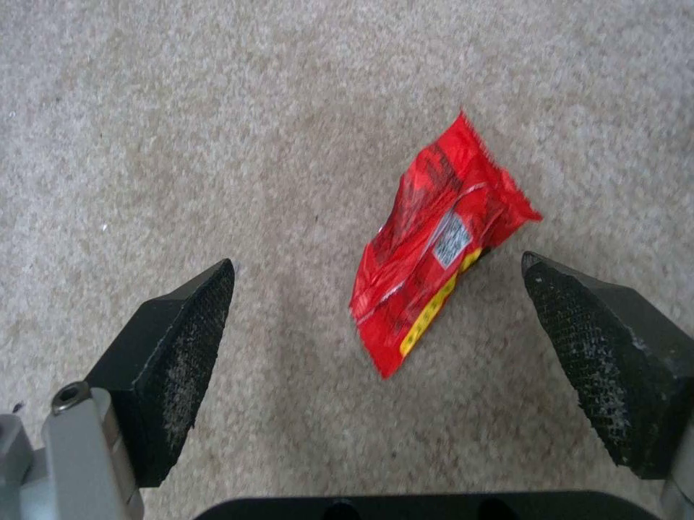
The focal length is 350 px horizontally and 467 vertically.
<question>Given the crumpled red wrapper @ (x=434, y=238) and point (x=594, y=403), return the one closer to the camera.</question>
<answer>That would be point (x=594, y=403).</answer>
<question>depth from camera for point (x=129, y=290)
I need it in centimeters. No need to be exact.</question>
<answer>Point (x=129, y=290) sits about 17 centimeters away.</answer>
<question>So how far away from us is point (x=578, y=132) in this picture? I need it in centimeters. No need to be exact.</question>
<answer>I'd estimate 15 centimeters.</answer>
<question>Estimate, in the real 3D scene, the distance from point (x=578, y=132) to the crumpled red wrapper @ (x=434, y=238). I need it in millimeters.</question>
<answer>approx 74 millimeters</answer>
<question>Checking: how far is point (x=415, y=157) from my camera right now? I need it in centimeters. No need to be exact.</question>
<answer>It's roughly 16 centimeters from the lens.</answer>
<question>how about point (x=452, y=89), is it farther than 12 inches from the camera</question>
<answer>No.</answer>
